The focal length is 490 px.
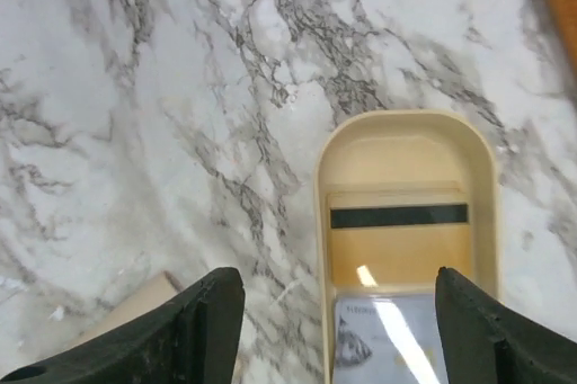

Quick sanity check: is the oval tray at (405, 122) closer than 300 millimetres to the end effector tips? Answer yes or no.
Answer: yes
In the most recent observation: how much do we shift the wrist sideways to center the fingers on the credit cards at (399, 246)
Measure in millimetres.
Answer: right: 33 millimetres
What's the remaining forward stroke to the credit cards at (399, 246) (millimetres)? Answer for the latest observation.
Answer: 97 millimetres
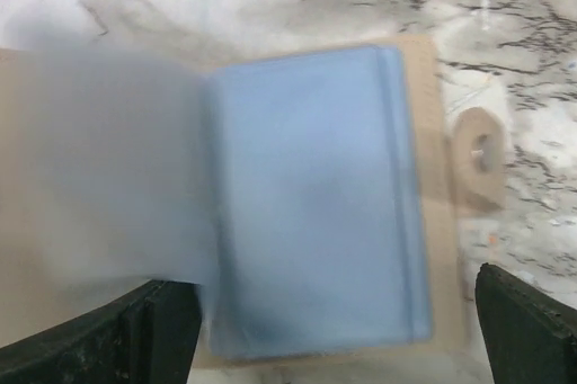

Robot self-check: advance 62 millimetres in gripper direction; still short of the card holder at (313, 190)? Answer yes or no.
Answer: no
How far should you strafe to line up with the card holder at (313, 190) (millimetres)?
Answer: left: 8 millimetres
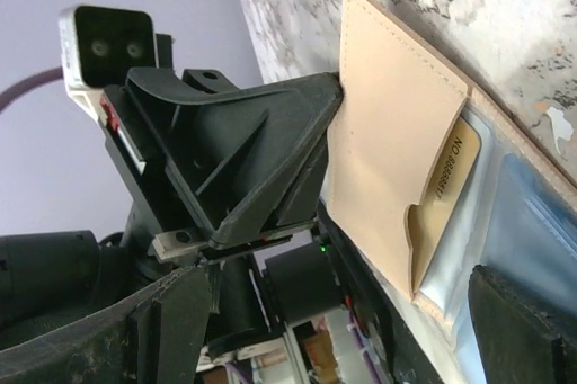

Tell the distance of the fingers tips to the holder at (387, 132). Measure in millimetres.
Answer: 49 millimetres
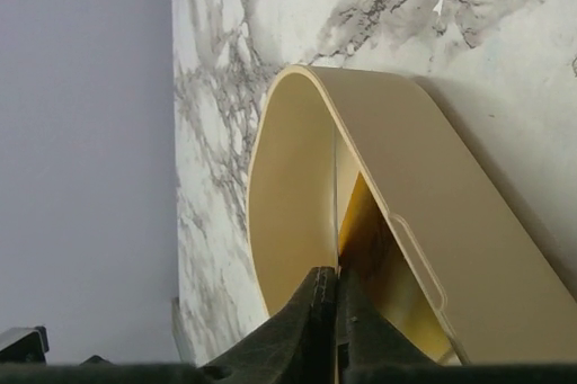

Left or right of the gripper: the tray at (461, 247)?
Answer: right
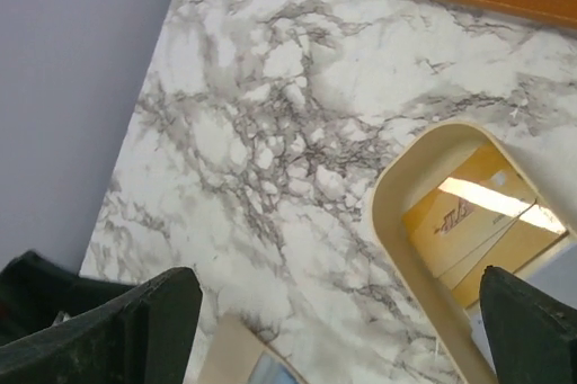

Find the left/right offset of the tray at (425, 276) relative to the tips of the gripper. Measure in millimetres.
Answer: right: 53 millimetres
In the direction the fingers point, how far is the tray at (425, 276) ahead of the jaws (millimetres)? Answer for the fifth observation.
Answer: 100 millimetres
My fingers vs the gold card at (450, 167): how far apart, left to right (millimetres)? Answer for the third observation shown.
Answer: right: 33 millimetres
